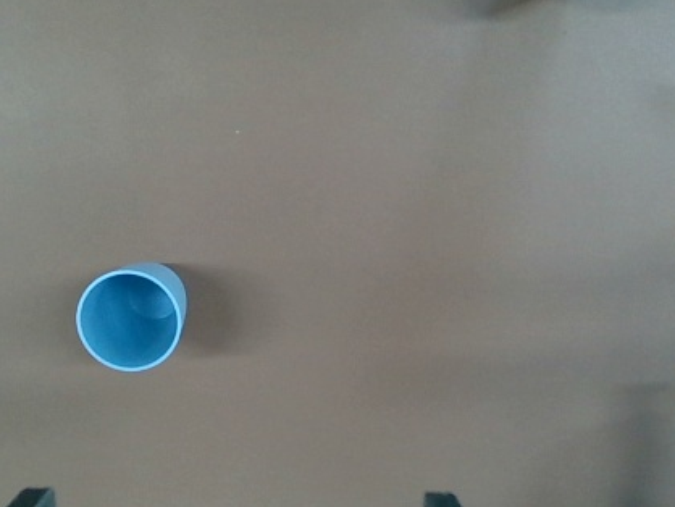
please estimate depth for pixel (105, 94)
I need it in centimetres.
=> 53.1cm
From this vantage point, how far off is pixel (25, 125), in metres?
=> 0.529m
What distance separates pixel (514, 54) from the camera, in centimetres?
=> 55.0cm
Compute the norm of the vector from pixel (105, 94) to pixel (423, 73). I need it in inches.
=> 10.8in
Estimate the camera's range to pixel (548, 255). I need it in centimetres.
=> 57.7cm
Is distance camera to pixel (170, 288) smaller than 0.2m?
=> No
